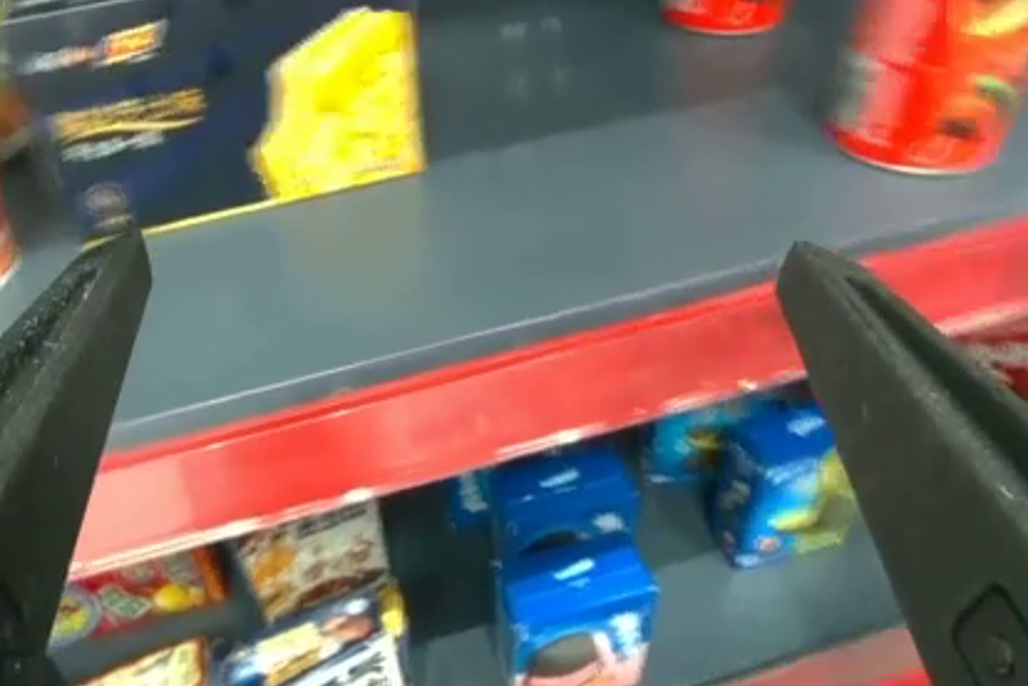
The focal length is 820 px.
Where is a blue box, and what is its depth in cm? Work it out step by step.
Location: (579, 590)
Endpoints: (501, 641), (656, 603)
Size in pixels = sqrt((656 - 501)^2 + (641 - 603)^2) = 160 px
True size: about 10.3 cm
Distance = focal length * true size / size in pixels = 820 * 10.3 / 160 = 52.8 cm
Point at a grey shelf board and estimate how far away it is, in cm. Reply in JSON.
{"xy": [639, 167], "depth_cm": 37.9}
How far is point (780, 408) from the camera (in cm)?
63.4
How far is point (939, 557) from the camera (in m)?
0.087
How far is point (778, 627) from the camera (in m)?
0.633
